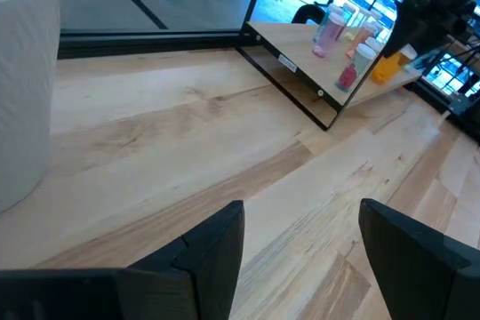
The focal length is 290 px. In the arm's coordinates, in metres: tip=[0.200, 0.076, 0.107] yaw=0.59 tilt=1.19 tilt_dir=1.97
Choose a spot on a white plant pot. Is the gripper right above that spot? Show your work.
White plant pot: at (22, 19)
Where the gripper would land: (211, 316)
Gap right in the image: about -0.122 m
Gap up in the image: about 0.055 m
Image right, in the arm's axes = (cos(yaw), sin(yaw)) = (cos(0.59), sin(0.59)) = (0.831, 0.556)
Image up, in the arm's axes = (-sin(yaw), cos(yaw)) = (-0.556, 0.831)
Move = gap right * image right + gap up * image up = -0.122 * (0.831, 0.556) + 0.055 * (-0.556, 0.831) = (-0.132, -0.022) m
Target = tip + move = (0.200, 0.076) + (-0.132, -0.022) = (0.068, 0.054) m
Distance to move = sqrt((-0.132)^2 + (-0.022)^2) = 0.134 m
Lined up (within 0.02 m)? 0.134 >= 0.02, so no
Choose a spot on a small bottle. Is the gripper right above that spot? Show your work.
Small bottle: at (364, 56)
Where the gripper would land: (211, 316)
Gap right in the image: about 0.124 m
Gap up in the image: about 0.295 m
Image right, in the arm's axes = (cos(yaw), sin(yaw)) = (cos(0.59), sin(0.59)) = (0.831, 0.556)
Image up, in the arm's axes = (-sin(yaw), cos(yaw)) = (-0.556, 0.831)
Move = gap right * image right + gap up * image up = 0.124 * (0.831, 0.556) + 0.295 * (-0.556, 0.831) = (-0.061, 0.314) m
Target = tip + move = (0.200, 0.076) + (-0.061, 0.314) = (0.139, 0.390) m
Distance to move = sqrt((-0.061)^2 + 0.314^2) = 0.320 m
Lined up (within 0.02 m)? 0.320 >= 0.02, so no
